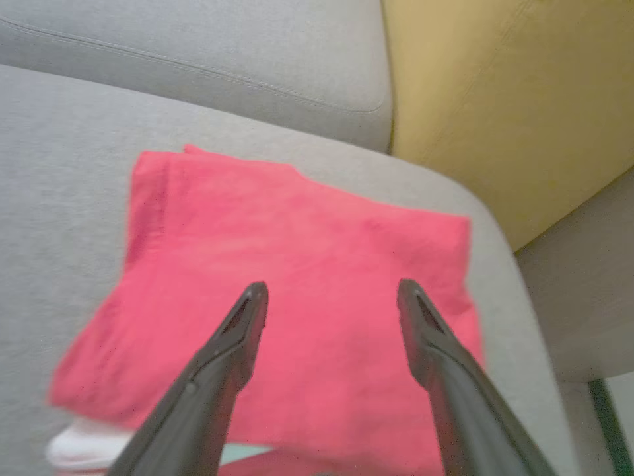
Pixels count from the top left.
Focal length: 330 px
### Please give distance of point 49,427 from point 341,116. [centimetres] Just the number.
42.5

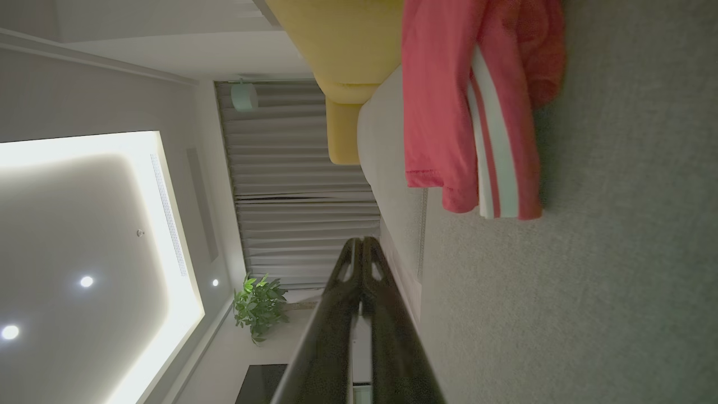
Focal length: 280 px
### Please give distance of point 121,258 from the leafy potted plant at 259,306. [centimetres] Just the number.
153.1

